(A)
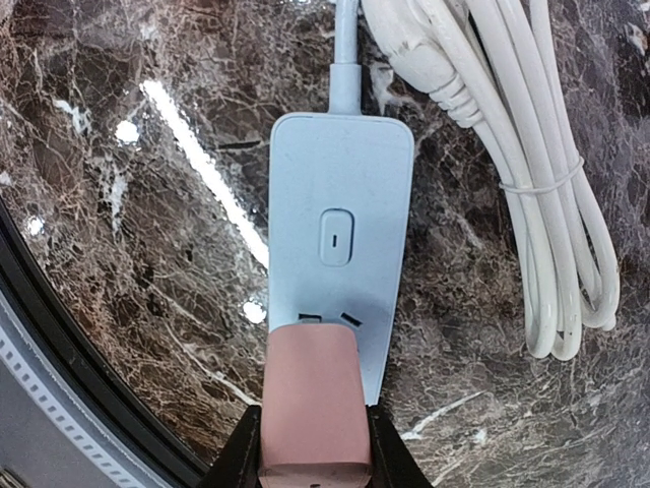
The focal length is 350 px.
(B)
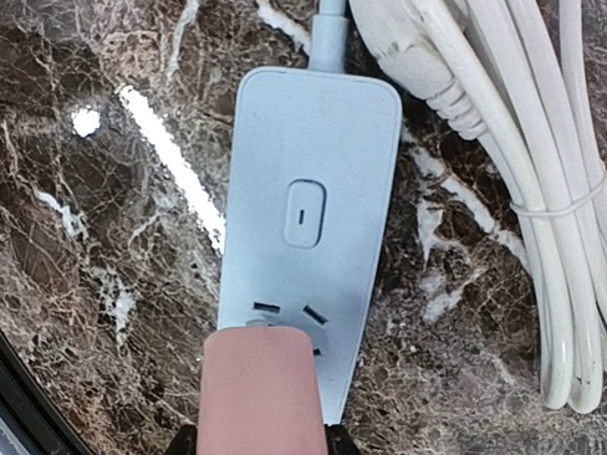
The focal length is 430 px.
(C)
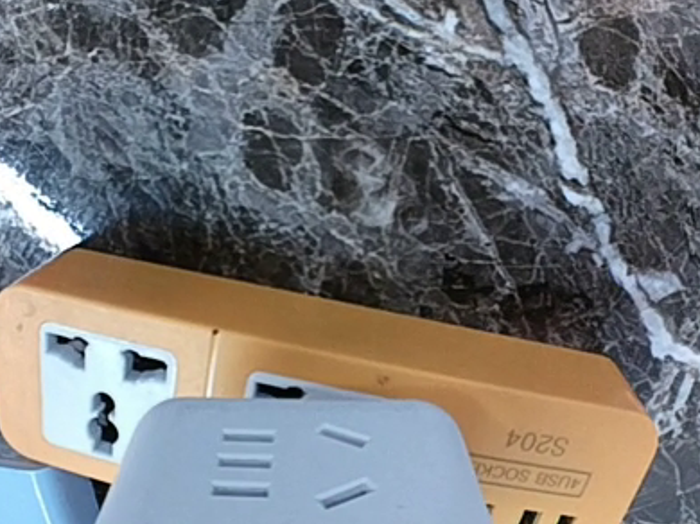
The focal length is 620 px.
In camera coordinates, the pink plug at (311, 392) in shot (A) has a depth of 8.3 centimeters.
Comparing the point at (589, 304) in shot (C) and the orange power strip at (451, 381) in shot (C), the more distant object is the point at (589, 304) in shot (C).
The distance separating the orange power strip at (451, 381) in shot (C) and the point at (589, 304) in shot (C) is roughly 5.0 centimeters.
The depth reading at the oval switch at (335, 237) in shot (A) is 10.6 centimeters.
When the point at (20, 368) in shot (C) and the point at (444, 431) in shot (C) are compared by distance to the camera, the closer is the point at (444, 431) in shot (C).
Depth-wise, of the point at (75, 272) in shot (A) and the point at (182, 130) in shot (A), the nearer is the point at (182, 130) in shot (A).
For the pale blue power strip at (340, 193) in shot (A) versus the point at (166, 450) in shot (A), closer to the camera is the pale blue power strip at (340, 193) in shot (A).
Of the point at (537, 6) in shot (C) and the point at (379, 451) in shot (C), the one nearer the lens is the point at (379, 451) in shot (C).
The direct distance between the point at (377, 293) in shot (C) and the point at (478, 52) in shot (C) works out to 6.3 centimeters.
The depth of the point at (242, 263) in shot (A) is 14.5 centimeters.
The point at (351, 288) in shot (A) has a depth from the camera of 11.2 centimeters.
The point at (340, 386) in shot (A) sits 8.5 centimeters from the camera.
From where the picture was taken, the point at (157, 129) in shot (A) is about 13.0 centimeters away.
